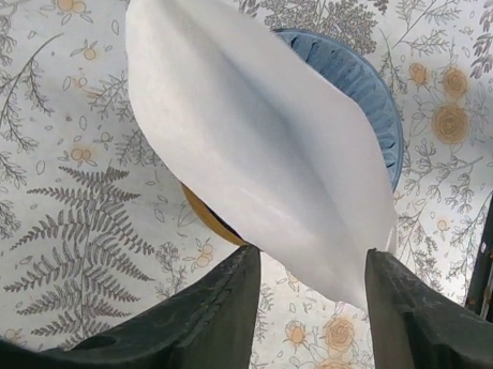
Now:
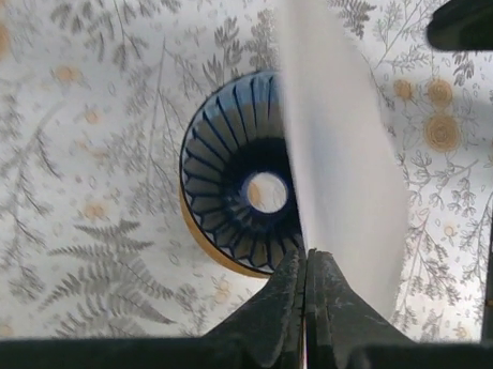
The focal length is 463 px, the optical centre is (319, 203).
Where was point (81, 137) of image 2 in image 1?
[77, 73]
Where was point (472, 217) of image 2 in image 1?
[467, 214]
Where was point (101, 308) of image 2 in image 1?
[77, 255]
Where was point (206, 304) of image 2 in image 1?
[187, 265]
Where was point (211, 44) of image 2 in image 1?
out of view
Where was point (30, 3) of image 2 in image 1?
out of view
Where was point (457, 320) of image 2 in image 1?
hidden
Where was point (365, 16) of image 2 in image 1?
out of view
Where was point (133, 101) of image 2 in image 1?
hidden
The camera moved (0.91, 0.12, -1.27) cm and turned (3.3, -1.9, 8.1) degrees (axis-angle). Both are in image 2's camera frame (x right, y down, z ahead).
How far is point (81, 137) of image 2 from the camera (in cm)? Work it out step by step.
Same point in image 1: (77, 73)
Lens distortion: small
With the camera's turn undone = (77, 73) rotated by (-3.3, 1.9, -8.1) degrees = (85, 136)
Shift in x = 85 - 81 = 4 px, too small to triangulate
Depth by eye ≈ 37.5 cm
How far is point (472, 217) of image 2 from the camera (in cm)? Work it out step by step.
Same point in image 1: (467, 214)
Lens distortion: small
With the camera's turn undone = (467, 214) rotated by (-3.3, 1.9, -8.1) degrees = (486, 219)
Shift in x = 486 - 472 = 14 px
Pixels from centre = 486 - 319 = 167 px
Depth = (focal length · move right - pixels from centre · move ahead) / shift = (463 · 0.91 - 167 · (-1.27)) / 14 = (421.33 - (-212.09)) / 14 = 633.42 / 14 = 45.2 cm
